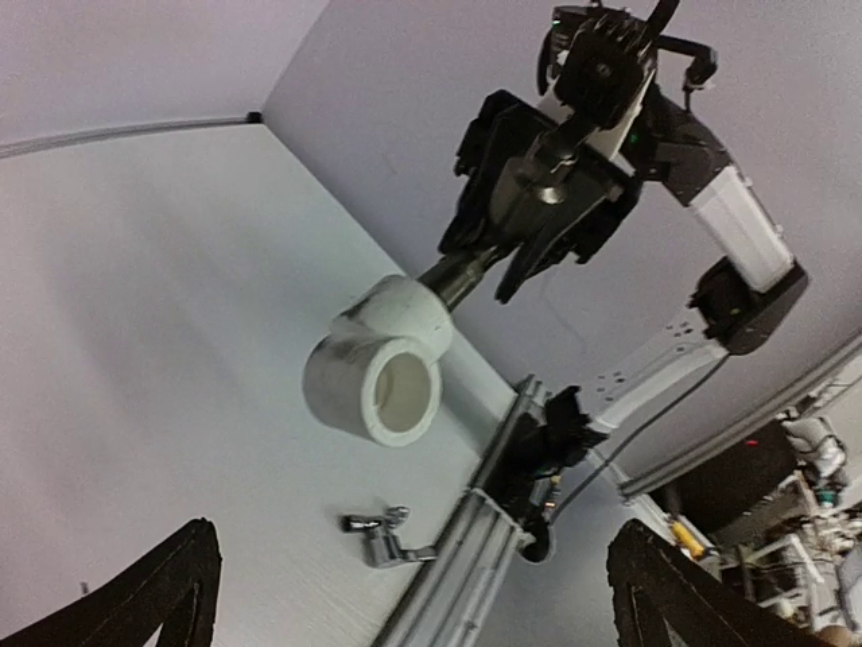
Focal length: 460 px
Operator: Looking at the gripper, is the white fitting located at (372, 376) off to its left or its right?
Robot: Pretty sure it's left.
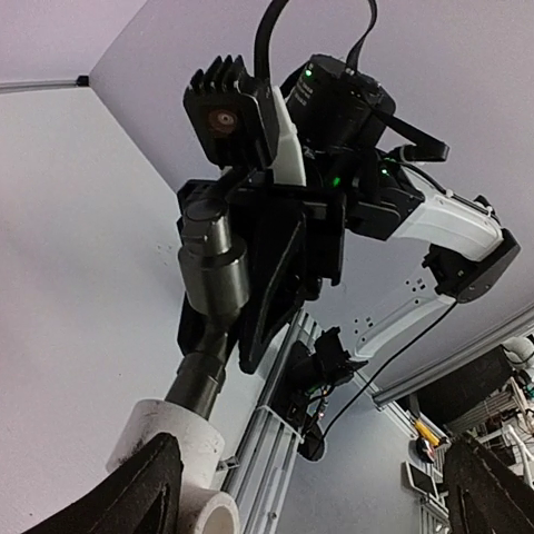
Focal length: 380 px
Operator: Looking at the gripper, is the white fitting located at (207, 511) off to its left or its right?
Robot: Pretty sure it's left.
